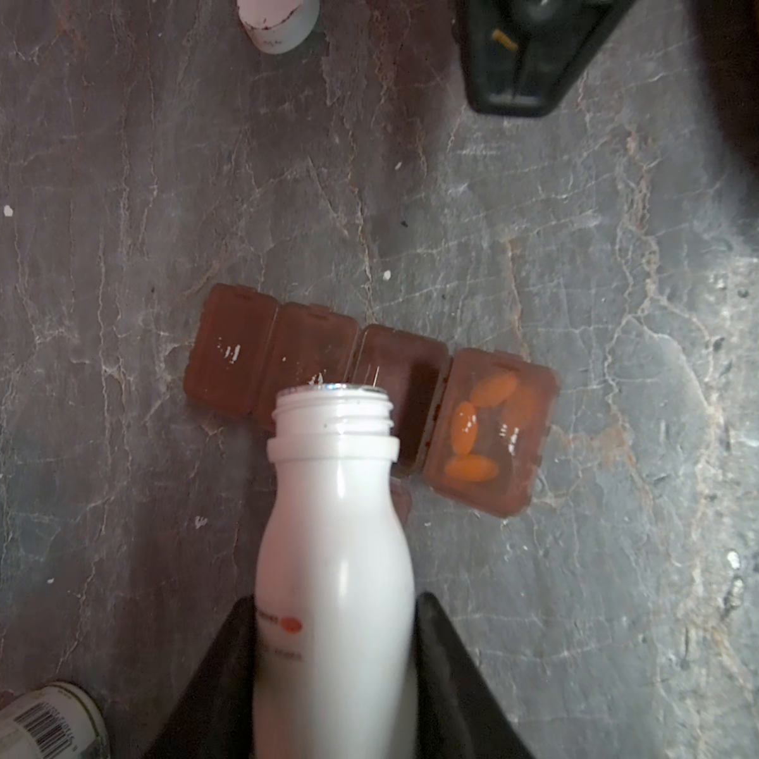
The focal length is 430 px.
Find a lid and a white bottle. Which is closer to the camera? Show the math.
Lid: pixel (497, 404), depth ≈ 11.7 cm
White bottle: pixel (336, 691), depth ≈ 7.3 cm
Depths: 7.3 < 11.7
Answer: white bottle
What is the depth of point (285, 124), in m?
0.173
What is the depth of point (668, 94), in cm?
13.2
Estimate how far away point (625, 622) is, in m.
0.122
